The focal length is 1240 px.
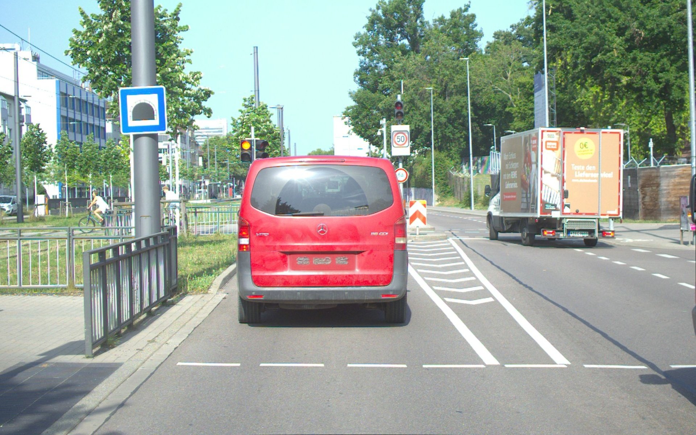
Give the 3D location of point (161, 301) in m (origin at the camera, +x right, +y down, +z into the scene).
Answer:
(-2.21, 1.05, 14.89)

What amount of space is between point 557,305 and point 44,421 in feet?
30.2

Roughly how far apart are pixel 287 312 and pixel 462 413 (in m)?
5.23

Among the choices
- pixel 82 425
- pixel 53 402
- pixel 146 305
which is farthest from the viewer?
pixel 146 305

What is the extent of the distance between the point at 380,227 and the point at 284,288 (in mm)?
1155

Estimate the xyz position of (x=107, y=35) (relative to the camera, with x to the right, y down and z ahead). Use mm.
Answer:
(-4987, -3696, 26026)

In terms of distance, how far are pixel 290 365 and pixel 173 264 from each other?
5.64 m

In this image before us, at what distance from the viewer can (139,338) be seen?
12476 mm

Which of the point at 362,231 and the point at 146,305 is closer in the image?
the point at 362,231

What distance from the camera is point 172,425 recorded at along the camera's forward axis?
26.5 feet

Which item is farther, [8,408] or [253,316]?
[253,316]

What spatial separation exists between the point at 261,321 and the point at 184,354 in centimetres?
208

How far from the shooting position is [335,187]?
12.8 m

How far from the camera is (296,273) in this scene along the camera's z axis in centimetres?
1271

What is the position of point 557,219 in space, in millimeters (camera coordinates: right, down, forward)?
(5536, 172, 32488)

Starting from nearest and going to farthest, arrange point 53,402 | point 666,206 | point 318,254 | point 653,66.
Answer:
point 53,402 → point 318,254 → point 666,206 → point 653,66

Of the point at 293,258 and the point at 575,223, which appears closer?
the point at 293,258

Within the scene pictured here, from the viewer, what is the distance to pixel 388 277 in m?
12.7

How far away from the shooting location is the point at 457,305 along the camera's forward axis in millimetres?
16083

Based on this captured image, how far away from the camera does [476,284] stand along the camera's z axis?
19.4 meters

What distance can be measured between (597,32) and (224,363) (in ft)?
182

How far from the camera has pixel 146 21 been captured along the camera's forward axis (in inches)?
1028

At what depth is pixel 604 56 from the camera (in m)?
70.6
